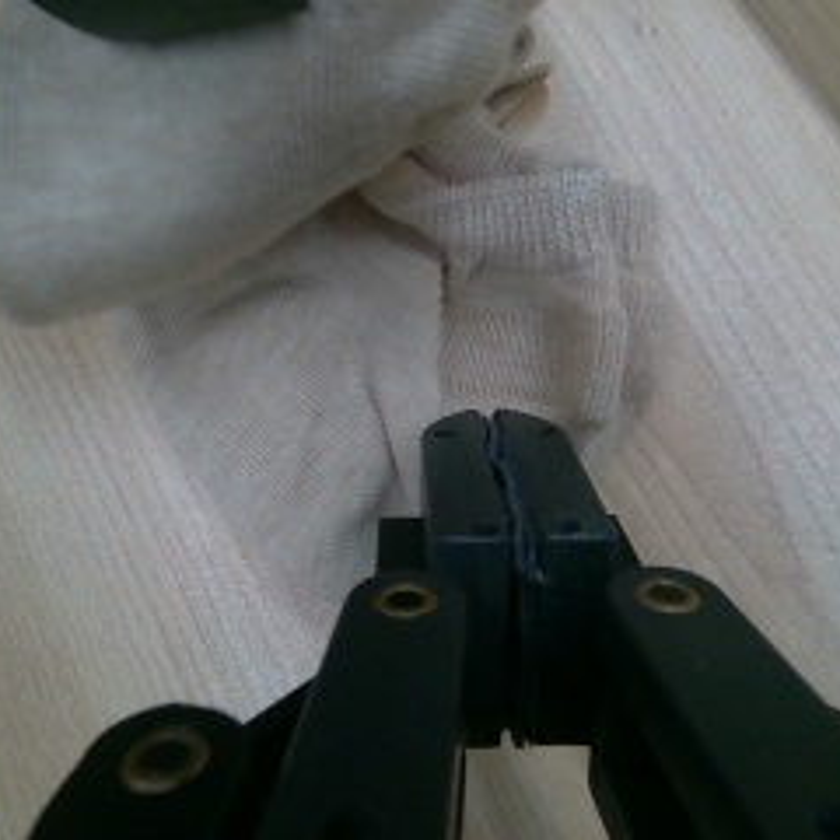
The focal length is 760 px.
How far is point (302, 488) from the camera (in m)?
0.116
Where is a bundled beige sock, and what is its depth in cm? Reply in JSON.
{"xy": [376, 271], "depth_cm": 10.9}
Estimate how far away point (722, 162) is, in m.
0.123
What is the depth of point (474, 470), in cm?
7.8
